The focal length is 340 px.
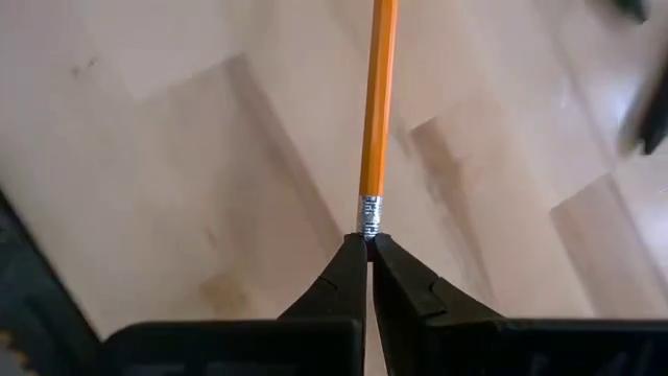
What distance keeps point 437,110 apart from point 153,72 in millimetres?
107

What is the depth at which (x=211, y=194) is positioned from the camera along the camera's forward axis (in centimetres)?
12.2

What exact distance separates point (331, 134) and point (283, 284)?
6.0 centimetres

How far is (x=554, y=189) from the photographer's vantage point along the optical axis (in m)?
0.153

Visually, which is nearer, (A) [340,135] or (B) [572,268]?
(A) [340,135]

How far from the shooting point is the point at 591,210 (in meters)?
0.157

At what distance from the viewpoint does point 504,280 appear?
0.488ft

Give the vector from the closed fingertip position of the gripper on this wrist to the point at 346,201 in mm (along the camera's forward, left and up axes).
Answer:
(23, 8, 14)

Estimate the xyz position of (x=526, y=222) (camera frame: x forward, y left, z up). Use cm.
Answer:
(15.0, -8.3, -1.5)

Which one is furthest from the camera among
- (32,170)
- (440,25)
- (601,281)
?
(601,281)

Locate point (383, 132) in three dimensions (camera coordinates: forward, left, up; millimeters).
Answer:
(105, -13, 18)

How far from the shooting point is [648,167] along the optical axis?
0.536 ft

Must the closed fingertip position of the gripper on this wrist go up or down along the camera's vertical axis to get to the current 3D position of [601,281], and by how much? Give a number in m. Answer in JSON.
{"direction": "down", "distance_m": 0.025}

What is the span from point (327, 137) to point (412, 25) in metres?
0.058

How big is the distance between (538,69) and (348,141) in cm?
9.3

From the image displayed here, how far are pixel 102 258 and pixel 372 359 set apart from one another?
0.107 metres

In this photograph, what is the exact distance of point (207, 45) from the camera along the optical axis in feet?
0.394

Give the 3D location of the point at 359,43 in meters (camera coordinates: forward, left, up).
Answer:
(0.132, -0.007, 0.057)

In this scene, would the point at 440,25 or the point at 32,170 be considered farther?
the point at 440,25

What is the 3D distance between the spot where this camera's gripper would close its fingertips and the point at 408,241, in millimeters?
34

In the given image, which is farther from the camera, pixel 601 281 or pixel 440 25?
pixel 601 281

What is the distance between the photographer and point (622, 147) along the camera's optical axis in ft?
0.524

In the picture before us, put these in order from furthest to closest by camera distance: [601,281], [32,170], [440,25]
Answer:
[601,281], [440,25], [32,170]

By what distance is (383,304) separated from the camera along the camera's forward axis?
8.5cm

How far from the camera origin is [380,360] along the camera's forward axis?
0.452 ft

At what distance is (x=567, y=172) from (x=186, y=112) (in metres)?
0.163

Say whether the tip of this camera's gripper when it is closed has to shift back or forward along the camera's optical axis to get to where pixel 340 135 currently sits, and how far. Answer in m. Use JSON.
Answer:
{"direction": "forward", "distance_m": 0.022}
